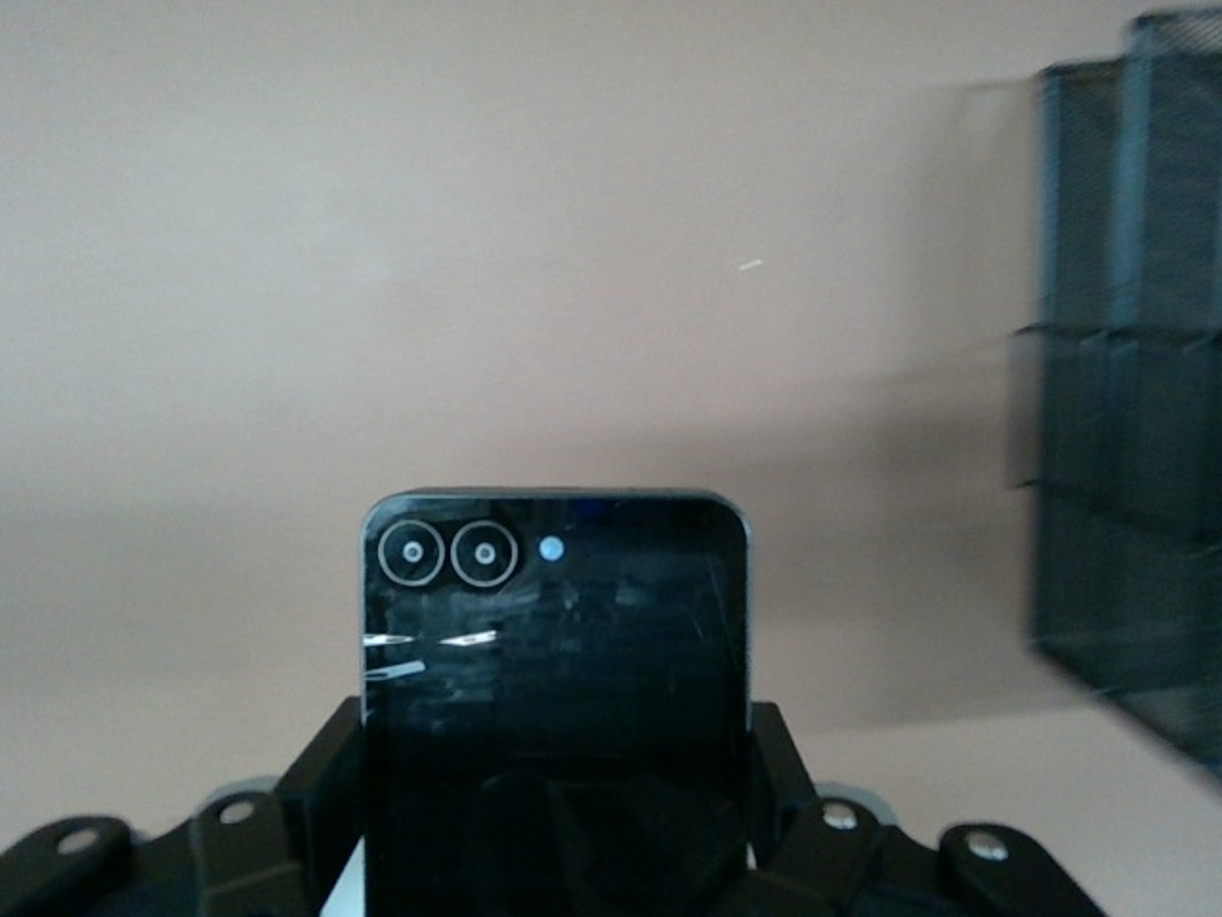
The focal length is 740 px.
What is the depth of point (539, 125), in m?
0.377
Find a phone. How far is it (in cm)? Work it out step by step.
Pixel: (558, 692)
Opposite edges: (363, 703), (749, 703)
Size in pixels = 749 - 363 = 386 px
Actual size ≈ 7.1 cm
Depth = focal length * actual size / size in pixels = 740 * 7.1 / 386 = 13.6 cm
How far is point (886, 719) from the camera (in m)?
0.449
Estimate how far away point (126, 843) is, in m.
0.108
